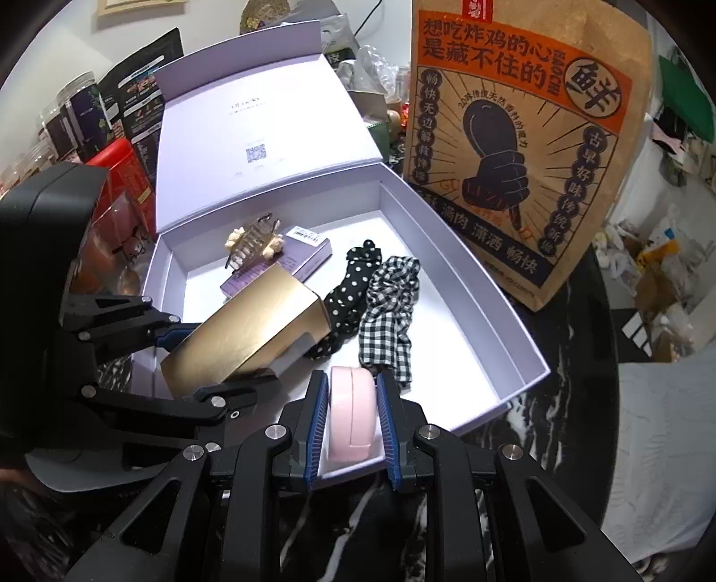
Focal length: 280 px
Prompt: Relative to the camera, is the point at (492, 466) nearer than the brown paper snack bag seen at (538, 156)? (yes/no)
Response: yes

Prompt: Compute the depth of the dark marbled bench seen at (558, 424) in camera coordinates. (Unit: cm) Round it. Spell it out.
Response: fourteen centimetres

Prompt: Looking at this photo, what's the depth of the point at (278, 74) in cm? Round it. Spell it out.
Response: twenty-four centimetres

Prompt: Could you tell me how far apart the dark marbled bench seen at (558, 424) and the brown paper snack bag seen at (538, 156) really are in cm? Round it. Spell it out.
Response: eighteen centimetres

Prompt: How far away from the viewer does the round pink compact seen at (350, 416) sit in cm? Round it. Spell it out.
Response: eleven centimetres

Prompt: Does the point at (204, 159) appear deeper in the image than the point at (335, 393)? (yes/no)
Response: yes

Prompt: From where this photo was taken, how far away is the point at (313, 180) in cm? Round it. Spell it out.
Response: twenty-three centimetres

